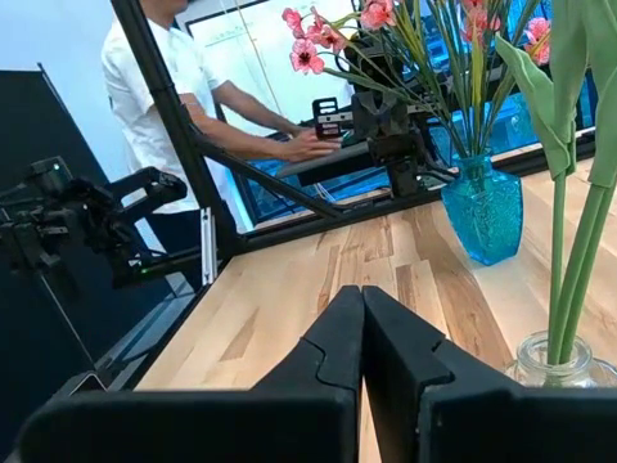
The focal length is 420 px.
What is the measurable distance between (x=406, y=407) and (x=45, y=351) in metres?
2.544

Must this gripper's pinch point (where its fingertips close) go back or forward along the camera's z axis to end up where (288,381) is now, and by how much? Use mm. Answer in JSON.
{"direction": "back", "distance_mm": 47}

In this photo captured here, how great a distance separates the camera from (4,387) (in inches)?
75.31

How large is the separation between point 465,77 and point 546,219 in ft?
0.777

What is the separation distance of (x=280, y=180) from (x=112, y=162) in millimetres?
2631

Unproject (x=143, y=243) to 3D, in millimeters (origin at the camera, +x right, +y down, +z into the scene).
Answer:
(-351, 26, 904)

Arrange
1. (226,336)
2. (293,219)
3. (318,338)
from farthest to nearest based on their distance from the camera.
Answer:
(293,219) → (226,336) → (318,338)

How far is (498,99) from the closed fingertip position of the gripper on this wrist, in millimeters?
369

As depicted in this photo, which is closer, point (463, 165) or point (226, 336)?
point (463, 165)

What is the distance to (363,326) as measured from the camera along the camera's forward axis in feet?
0.271

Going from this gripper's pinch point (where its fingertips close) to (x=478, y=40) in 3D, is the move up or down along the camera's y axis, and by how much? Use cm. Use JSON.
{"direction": "up", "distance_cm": 19.9}

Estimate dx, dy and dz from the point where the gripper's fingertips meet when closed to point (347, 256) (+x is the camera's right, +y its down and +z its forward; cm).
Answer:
(4.5, 1.9, 52.8)

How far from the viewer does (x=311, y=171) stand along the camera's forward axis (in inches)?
45.50

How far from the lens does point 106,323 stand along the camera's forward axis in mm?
2589

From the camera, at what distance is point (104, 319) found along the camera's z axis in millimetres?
2588

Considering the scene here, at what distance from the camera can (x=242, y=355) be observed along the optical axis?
476 millimetres

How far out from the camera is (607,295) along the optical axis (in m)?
0.358

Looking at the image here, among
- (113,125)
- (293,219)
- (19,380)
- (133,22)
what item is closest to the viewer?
(133,22)

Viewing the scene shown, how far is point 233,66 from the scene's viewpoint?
296.7 cm

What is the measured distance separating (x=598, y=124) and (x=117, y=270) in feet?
2.974

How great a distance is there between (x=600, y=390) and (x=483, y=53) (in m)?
0.425

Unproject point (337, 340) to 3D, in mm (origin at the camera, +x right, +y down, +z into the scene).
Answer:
(5, 19, 74)

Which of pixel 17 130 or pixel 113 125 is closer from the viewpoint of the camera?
pixel 17 130

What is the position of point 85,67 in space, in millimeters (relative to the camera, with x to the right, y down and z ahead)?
(-1476, -1087, 2821)

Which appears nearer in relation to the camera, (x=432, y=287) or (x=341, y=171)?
(x=432, y=287)

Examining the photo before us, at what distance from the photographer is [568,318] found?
17.3cm

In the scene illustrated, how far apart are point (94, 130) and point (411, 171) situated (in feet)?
9.244
